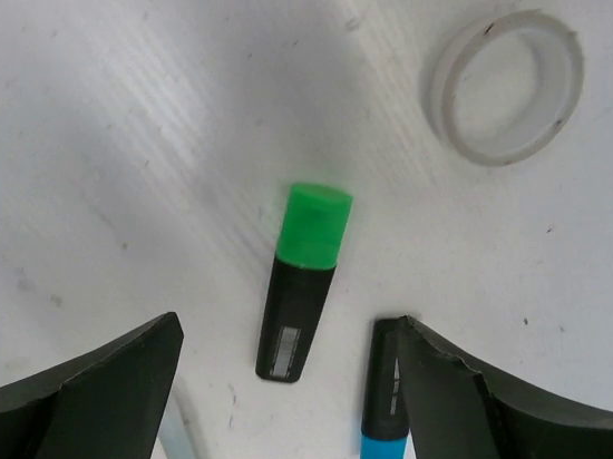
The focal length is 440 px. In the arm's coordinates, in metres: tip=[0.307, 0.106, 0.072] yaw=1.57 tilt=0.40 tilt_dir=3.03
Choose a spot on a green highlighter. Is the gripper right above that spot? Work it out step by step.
Green highlighter: pixel (303, 292)
Going straight down, the gripper lands at: (286, 266)
Offset right in the picture ≈ 0.007 m
Offset up in the picture ≈ -0.013 m
Picture right, in the arm's axes = (cos(yaw), sin(yaw)) = (cos(1.57), sin(1.57)) = (0.001, 1.000)
Picture up, in the arm's axes = (-sin(yaw), cos(yaw)) = (-1.000, 0.001)
Move = offset right × picture right + offset up × picture up = 0.007 × (0.001, 1.000) + (-0.013) × (-1.000, 0.001) = (0.013, 0.007) m
Goal = tip + move = (0.307, 0.106) + (0.013, 0.007) = (0.320, 0.113) m
Distance to move = √(0.013² + 0.007²) = 0.015 m
Lined up (within 0.02 m)? 0.015 < 0.02, so yes
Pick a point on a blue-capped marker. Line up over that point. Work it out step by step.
Blue-capped marker: pixel (383, 401)
Going straight down, the gripper lands at: (286, 266)
Offset right in the picture ≈ 0.051 m
Offset up in the picture ≈ -0.083 m
Picture right, in the arm's axes = (cos(yaw), sin(yaw)) = (cos(1.57), sin(1.57)) = (0.001, 1.000)
Picture up, in the arm's axes = (-sin(yaw), cos(yaw)) = (-1.000, 0.001)
Move = offset right × picture right + offset up × picture up = 0.051 × (0.001, 1.000) + (-0.083) × (-1.000, 0.001) = (0.083, 0.051) m
Goal = tip + move = (0.307, 0.106) + (0.083, 0.051) = (0.390, 0.157) m
Distance to move = √(0.083² + 0.051²) = 0.097 m
Lined up before the move (within 0.02 m)? 0.097 ≥ 0.02, so no
